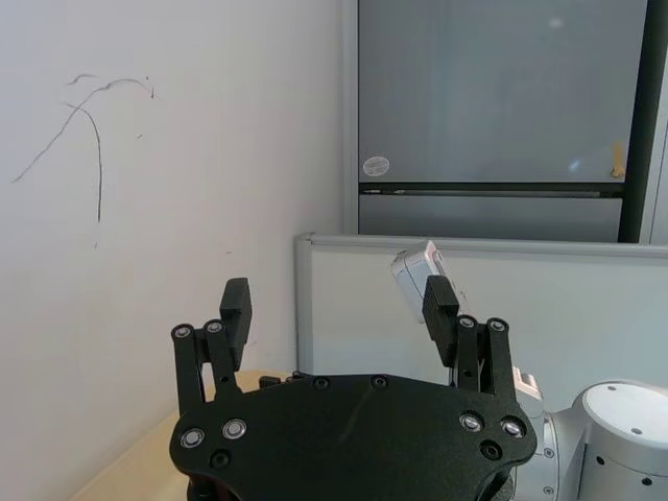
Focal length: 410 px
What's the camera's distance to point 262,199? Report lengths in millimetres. 681
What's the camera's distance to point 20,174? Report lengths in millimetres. 327
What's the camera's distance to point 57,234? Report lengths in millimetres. 360
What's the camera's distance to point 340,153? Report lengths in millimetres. 1021
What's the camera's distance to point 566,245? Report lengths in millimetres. 689
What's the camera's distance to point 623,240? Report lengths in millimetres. 927
